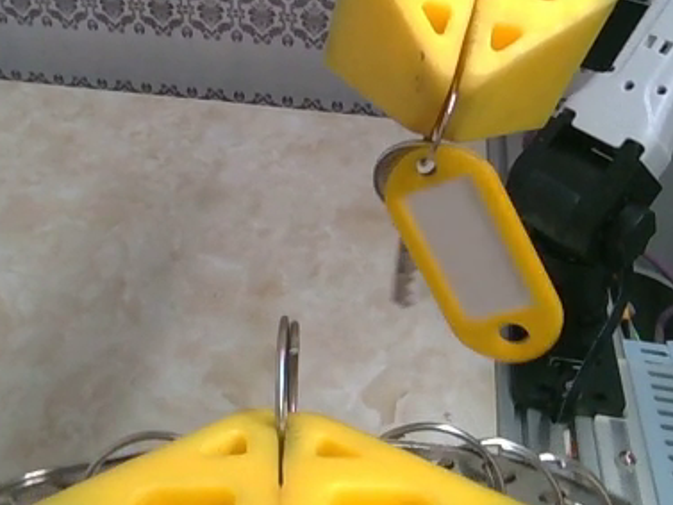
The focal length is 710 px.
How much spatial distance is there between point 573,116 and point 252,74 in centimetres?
45.7

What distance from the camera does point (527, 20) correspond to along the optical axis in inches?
4.87

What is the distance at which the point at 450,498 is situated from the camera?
73 mm

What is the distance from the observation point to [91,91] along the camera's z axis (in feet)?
2.512

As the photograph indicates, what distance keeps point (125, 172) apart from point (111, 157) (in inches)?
1.13

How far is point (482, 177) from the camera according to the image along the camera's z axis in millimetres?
130

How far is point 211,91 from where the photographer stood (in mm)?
831

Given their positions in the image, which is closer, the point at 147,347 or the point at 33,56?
the point at 147,347

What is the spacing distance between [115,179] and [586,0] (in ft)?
1.897

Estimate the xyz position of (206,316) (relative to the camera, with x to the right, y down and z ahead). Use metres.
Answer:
(-0.098, 0.048, 0.526)

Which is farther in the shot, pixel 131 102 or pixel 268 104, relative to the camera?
pixel 268 104

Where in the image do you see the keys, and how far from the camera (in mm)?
(475,250), 138 mm

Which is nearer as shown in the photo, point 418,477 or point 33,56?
point 418,477

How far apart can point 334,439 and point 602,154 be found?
39.5cm

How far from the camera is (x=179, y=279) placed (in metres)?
0.554

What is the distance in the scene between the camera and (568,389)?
47.4 centimetres

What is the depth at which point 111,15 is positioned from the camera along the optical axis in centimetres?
78.3

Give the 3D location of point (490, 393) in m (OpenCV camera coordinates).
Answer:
(0.101, 0.093, 0.488)
